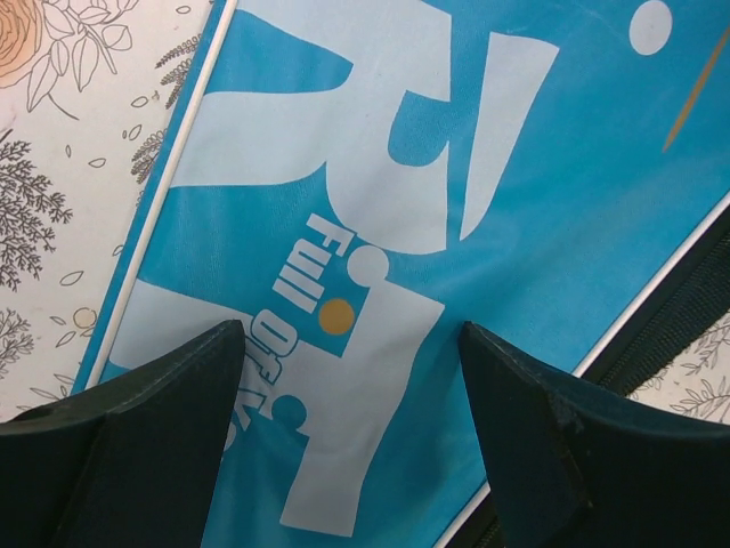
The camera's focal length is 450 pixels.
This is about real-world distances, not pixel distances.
From the spot at (311, 46) to the spot at (313, 210) it is 2.1 inches.
The spot at (257, 58) has a depth from the camera of 5.8 inches.
The camera's distance to the spot at (201, 228) comes out to 6.0 inches.
From the viewpoint of this photo, the spot at (313, 210) is 6.0 inches away.
